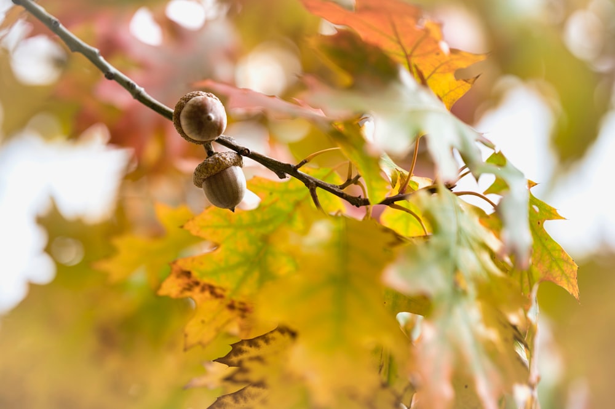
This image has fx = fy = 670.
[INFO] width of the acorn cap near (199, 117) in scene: 1.3 centimeters.
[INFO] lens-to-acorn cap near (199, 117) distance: 15.2 centimeters.
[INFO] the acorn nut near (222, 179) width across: 1.1 centimeters.
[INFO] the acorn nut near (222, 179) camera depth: 15.7 centimeters.
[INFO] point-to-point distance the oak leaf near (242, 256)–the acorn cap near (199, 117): 3.7 centimeters.
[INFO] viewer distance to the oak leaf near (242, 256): 16.7 centimeters.
